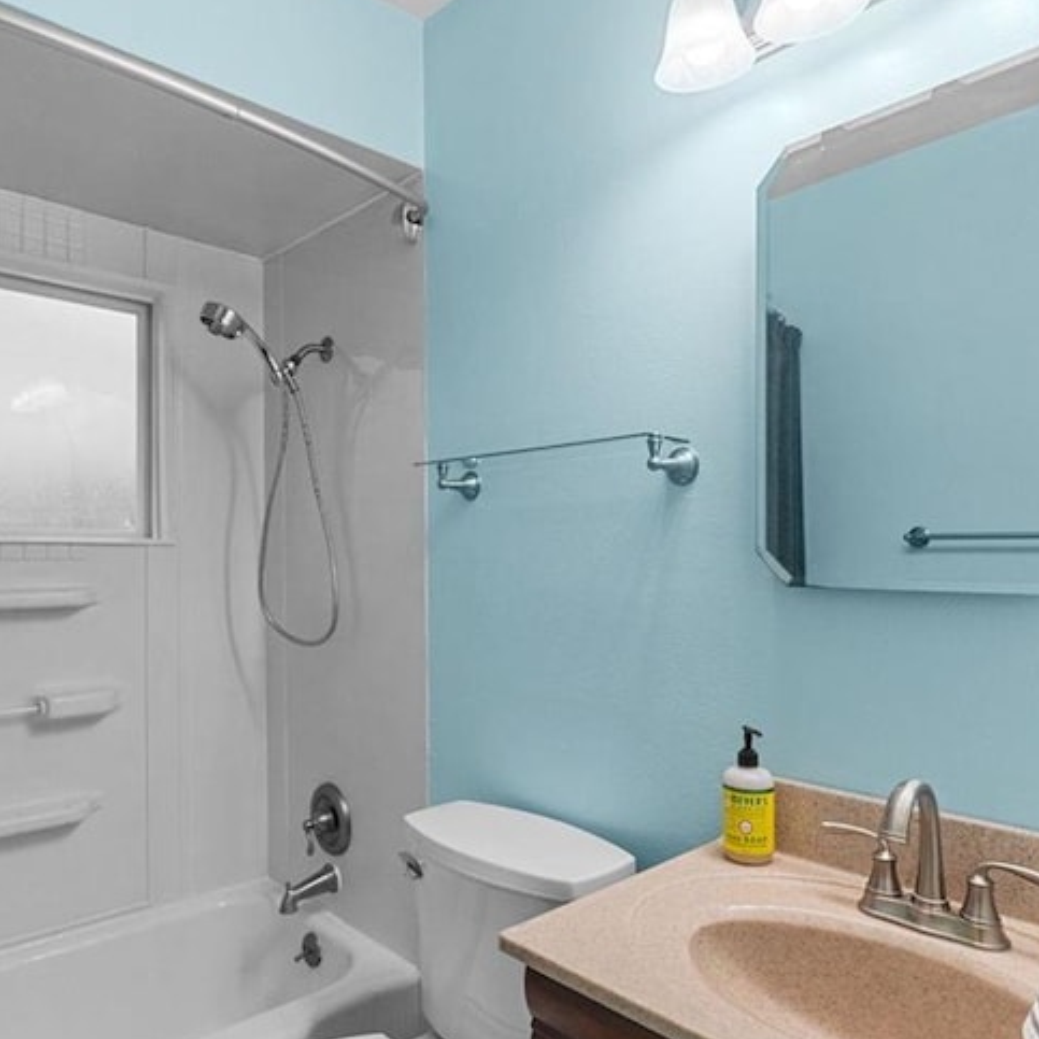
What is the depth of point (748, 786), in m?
1.184
